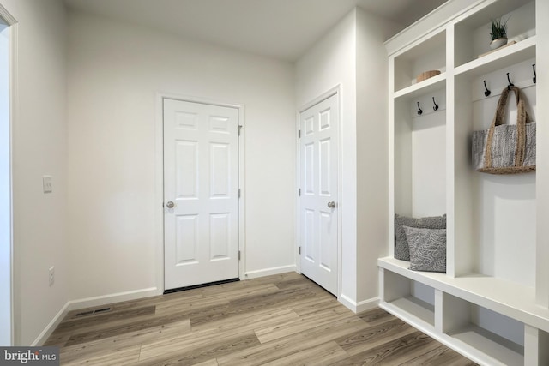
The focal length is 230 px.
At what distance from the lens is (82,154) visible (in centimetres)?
214

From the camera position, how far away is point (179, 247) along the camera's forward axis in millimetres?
2482

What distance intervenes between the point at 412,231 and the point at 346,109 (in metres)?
1.21

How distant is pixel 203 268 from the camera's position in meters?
2.59

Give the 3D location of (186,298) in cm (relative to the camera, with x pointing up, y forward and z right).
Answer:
(-116, 231, -88)

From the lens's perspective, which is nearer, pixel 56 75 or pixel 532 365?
pixel 532 365

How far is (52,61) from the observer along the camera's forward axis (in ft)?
6.01

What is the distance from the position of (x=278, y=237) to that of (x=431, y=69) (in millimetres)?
2366

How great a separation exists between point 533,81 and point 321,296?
91.8 inches

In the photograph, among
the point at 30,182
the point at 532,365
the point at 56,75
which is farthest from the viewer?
the point at 56,75

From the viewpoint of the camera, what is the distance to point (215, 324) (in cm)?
189

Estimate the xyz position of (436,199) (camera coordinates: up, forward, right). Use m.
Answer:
(-0.14, 2.05, 1.44)

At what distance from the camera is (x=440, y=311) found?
1673mm

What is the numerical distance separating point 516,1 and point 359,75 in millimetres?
1016

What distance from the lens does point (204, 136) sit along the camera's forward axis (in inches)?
102

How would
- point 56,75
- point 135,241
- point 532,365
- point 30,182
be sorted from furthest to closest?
point 135,241 → point 56,75 → point 30,182 → point 532,365

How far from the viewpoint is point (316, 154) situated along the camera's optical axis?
2629 millimetres

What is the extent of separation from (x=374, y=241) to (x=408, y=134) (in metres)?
1.09

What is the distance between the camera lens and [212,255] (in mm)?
2629

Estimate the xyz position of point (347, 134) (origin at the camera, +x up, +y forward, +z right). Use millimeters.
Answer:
(456, 2152, 683)

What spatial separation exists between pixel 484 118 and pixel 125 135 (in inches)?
122

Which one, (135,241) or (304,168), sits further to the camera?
(304,168)

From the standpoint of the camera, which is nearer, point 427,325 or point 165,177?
point 427,325
